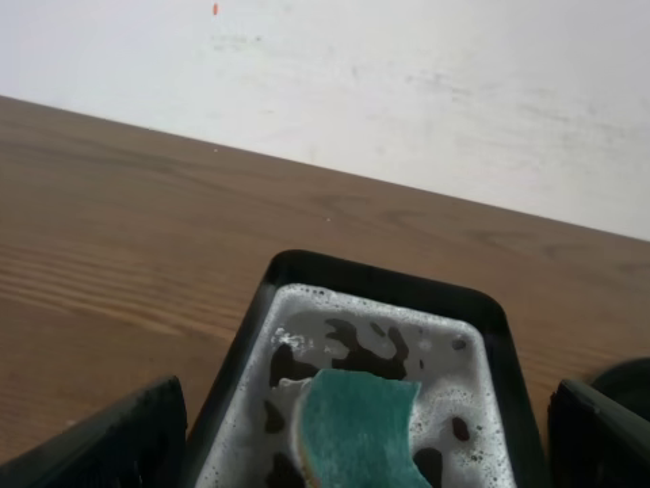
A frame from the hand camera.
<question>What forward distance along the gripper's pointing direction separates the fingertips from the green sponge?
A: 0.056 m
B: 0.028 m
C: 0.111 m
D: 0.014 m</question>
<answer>C</answer>
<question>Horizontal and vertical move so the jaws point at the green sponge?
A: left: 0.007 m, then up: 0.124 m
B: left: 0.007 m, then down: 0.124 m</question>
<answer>B</answer>
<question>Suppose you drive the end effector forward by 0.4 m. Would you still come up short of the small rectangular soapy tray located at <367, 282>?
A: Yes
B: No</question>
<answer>B</answer>
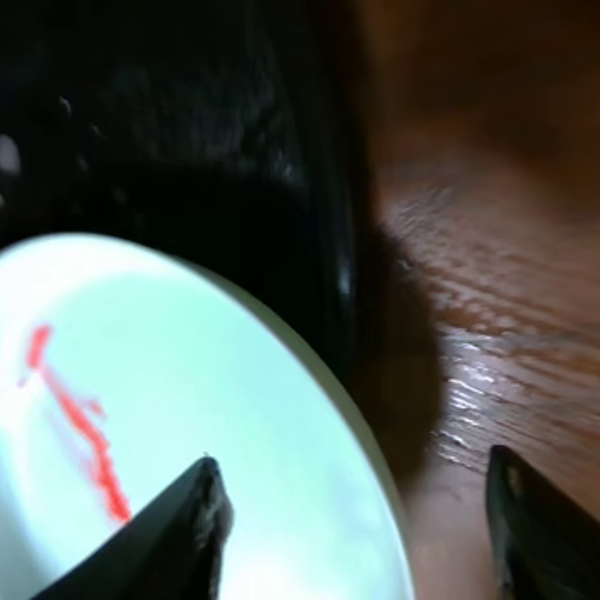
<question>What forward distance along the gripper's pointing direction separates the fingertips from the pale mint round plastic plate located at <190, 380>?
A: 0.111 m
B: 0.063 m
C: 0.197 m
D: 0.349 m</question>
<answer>B</answer>
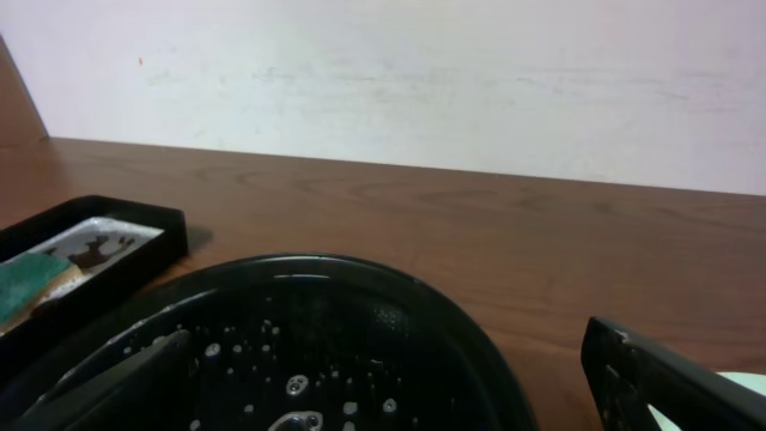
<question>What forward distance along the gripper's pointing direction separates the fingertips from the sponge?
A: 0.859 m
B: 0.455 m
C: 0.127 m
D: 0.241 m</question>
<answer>D</answer>
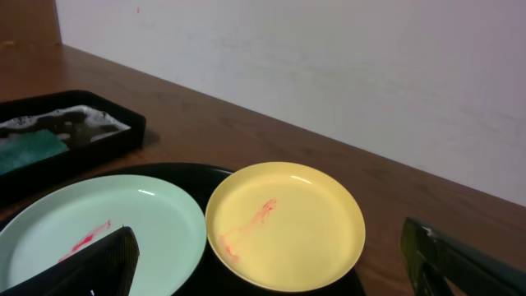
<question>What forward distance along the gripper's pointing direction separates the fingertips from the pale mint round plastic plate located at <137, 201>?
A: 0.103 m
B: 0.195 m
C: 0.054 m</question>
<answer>B</answer>
